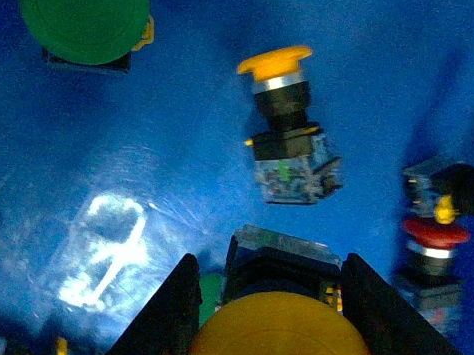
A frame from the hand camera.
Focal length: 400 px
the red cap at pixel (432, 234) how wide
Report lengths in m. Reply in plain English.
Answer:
roughly 0.014 m
